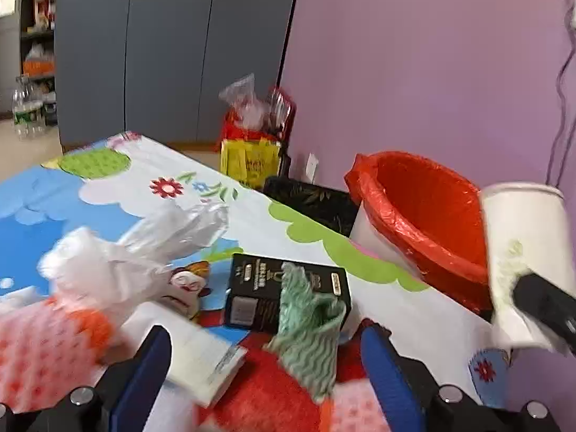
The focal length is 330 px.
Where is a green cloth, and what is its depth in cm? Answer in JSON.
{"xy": [311, 329], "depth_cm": 17.2}
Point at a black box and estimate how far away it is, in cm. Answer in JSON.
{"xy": [268, 292], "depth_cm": 20.7}
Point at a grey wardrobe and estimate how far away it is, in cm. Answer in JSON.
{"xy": [173, 7], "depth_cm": 119.7}
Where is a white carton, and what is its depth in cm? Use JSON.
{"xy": [200, 355], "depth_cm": 18.0}
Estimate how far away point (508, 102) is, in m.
0.373
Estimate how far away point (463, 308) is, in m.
0.275
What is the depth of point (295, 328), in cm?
17.3
